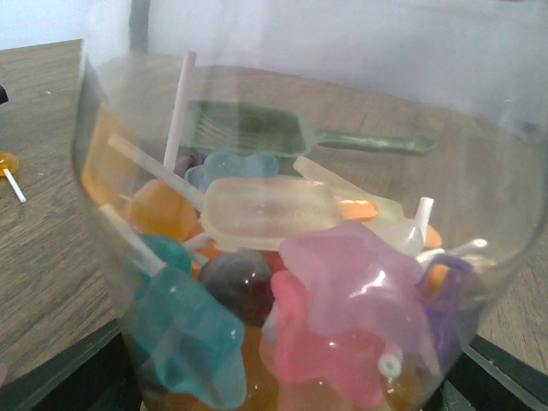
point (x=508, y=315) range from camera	15.1 cm
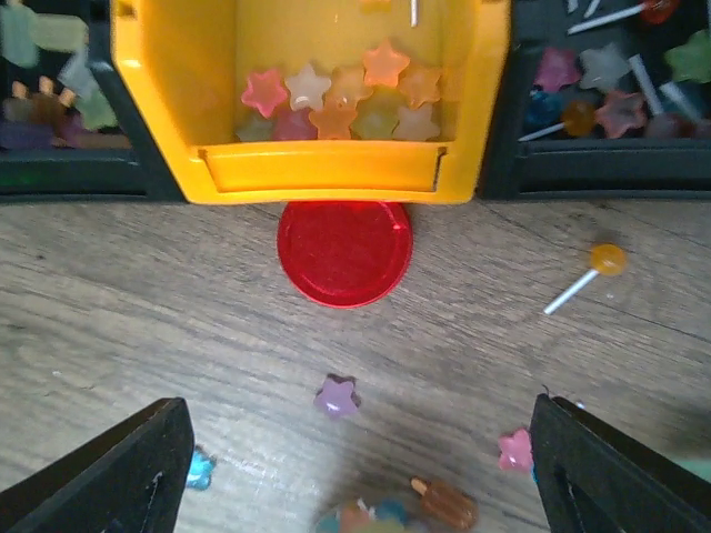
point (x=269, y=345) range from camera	21.9 cm
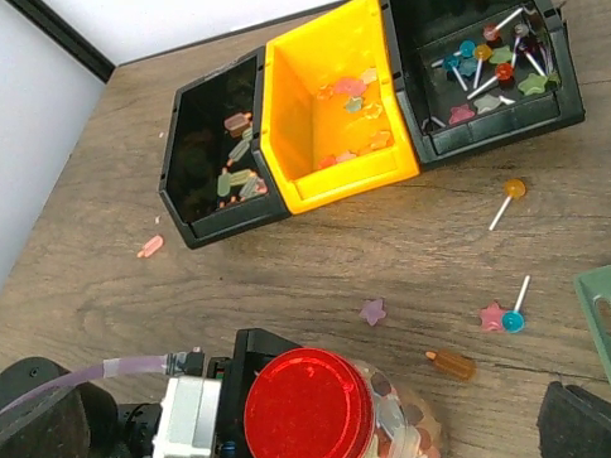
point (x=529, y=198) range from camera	36.9 cm
